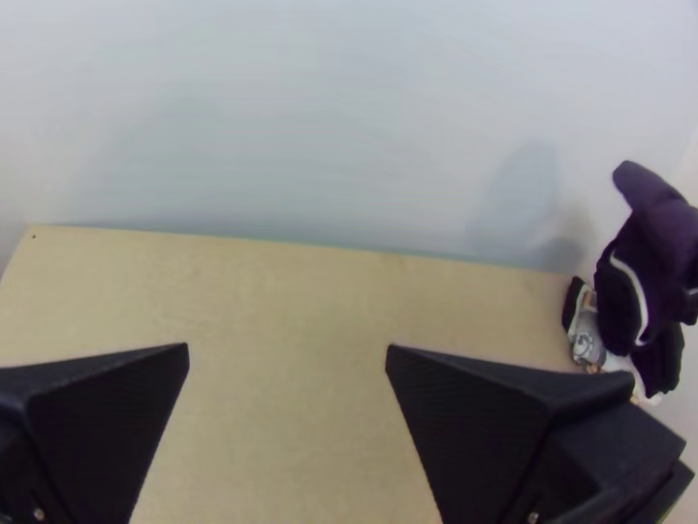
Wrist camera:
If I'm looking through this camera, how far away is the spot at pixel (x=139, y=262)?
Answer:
15.0 inches
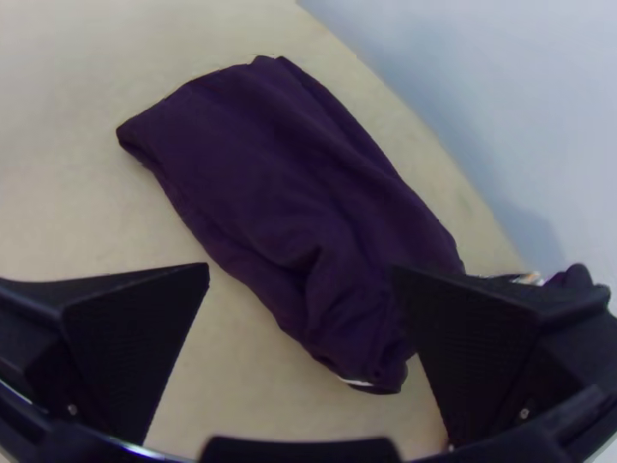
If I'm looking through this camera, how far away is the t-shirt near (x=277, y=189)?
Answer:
6.9 inches
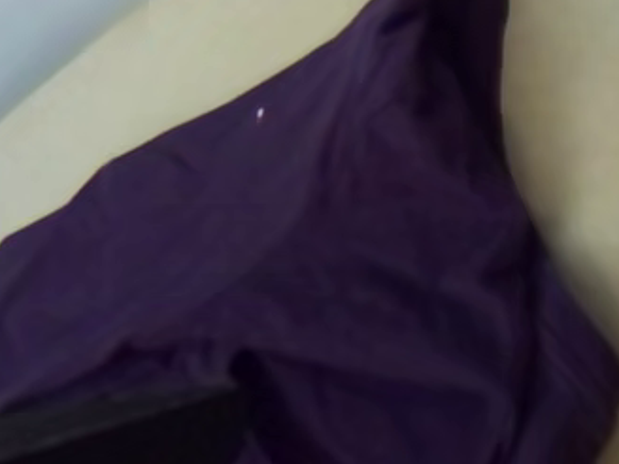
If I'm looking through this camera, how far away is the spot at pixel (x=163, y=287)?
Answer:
12.6 inches
